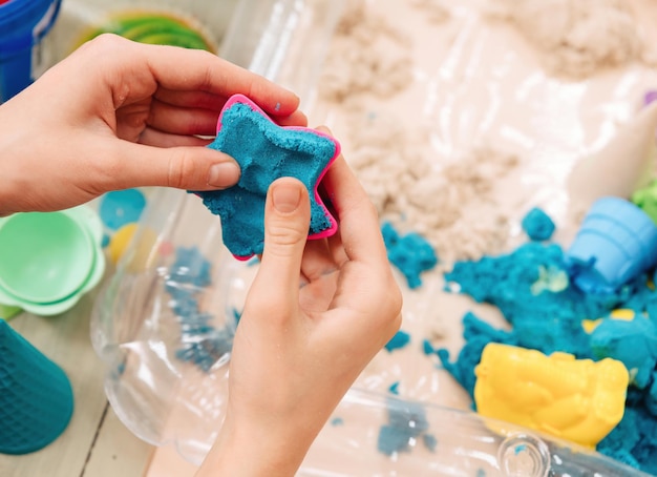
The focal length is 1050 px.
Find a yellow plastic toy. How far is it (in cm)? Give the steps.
Location: (551, 392)
Edges: (477, 377), (624, 406)
Apparent size = √((624 − 477)² + (406 − 377)²) = 150 px
True size ≈ 7.6 cm
Depth = focal length × true size / apparent size = 1050 × 7.6 / 150 = 53.2 cm
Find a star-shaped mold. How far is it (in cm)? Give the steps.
Location: (261, 170)
Edges: (251, 256), (270, 118)
Apparent size = √((270 − 251)² + (256 − 118)²) = 139 px
True size ≈ 6.0 cm
Depth = focal length × true size / apparent size = 1050 × 6.0 / 139 = 45.3 cm
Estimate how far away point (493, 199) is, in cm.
63.6
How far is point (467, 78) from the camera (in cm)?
68.1
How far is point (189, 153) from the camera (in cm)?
43.3
